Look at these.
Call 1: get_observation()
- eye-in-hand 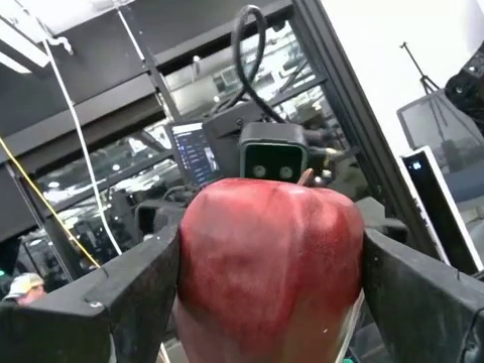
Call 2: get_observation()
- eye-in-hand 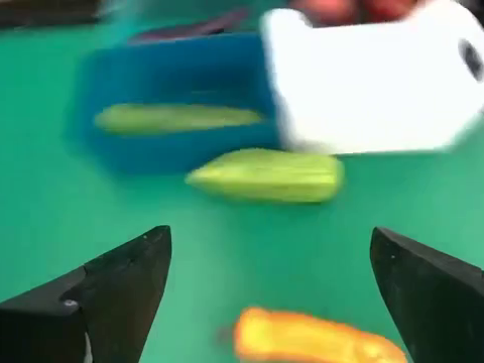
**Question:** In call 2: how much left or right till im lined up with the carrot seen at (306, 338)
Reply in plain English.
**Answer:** About 3.2 cm right.

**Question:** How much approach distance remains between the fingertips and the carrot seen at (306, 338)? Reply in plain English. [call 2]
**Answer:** The carrot seen at (306, 338) is 7.3 cm ahead.

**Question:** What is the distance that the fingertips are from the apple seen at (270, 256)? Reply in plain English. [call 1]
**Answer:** It measures 2.4 cm.

